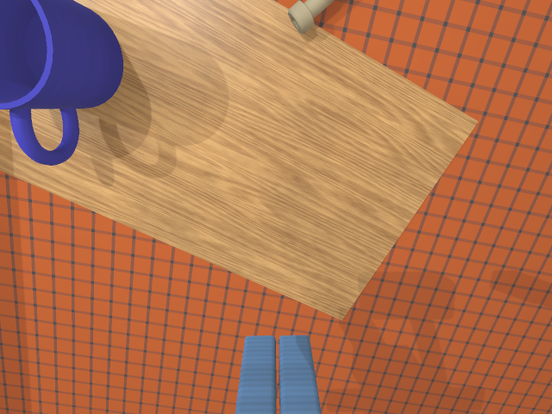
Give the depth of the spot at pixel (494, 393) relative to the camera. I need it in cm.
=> It's 34.0 cm away.
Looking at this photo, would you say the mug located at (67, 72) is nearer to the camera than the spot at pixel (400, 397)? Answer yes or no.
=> Yes
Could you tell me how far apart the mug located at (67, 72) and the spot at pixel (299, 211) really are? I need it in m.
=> About 0.187 m.
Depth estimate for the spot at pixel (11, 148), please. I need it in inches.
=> That's 10.0 in.
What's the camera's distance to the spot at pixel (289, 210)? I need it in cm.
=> About 27.2 cm.
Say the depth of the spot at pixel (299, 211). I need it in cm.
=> Looks like 27.2 cm.
